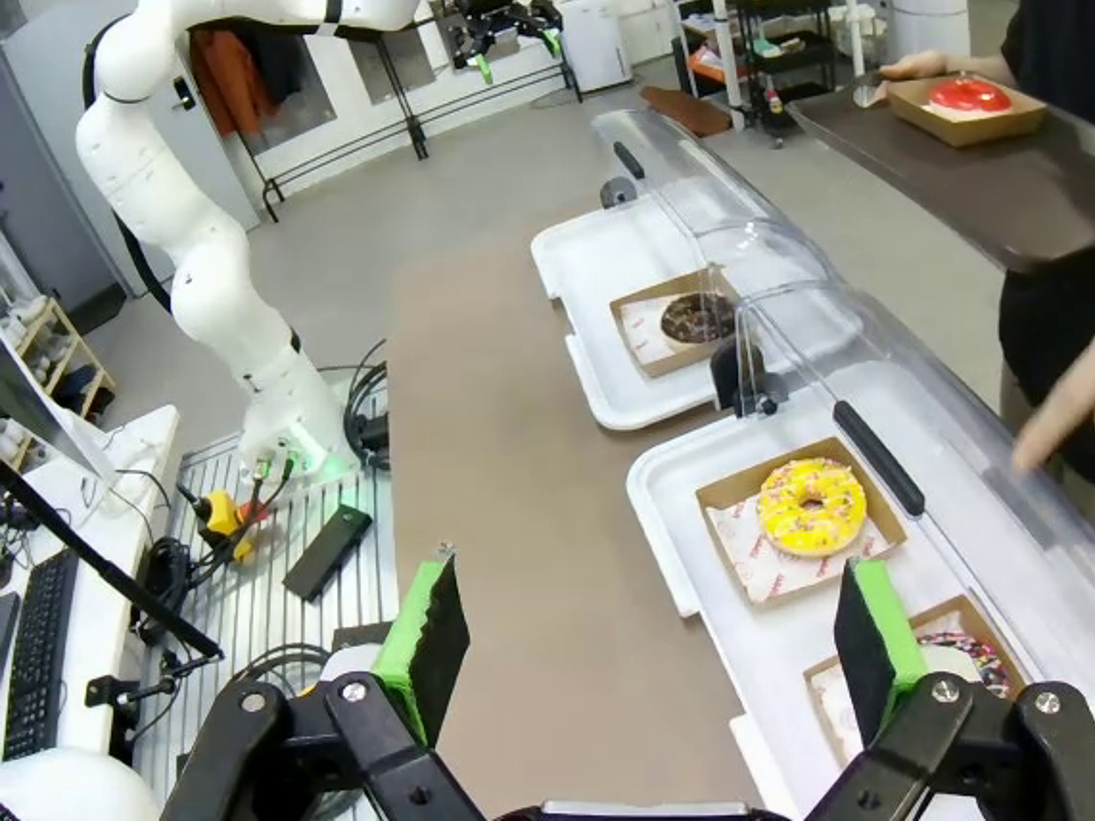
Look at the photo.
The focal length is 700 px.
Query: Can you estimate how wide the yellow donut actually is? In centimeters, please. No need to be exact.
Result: Approx. 9 cm
